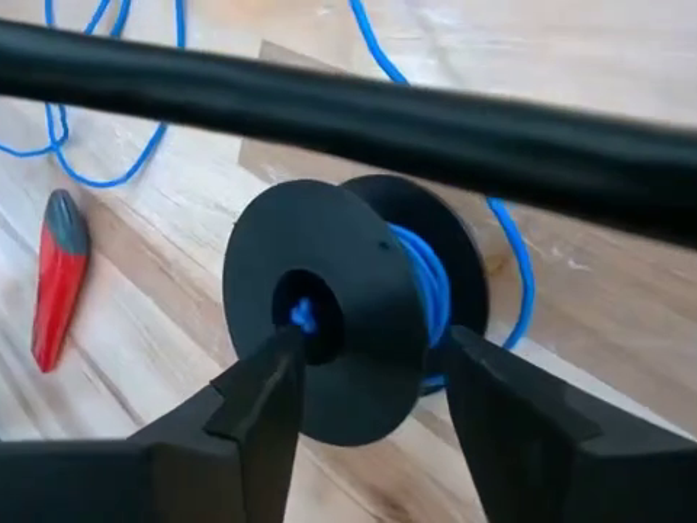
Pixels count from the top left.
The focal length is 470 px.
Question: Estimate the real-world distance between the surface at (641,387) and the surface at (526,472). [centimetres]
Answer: 5.2

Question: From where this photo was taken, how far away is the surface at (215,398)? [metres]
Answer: 0.069

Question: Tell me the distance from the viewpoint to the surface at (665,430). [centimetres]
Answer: 6.2

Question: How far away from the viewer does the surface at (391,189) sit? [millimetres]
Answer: 128

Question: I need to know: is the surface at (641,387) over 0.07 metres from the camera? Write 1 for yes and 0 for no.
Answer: 1

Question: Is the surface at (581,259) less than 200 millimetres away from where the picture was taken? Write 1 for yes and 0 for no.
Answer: 1

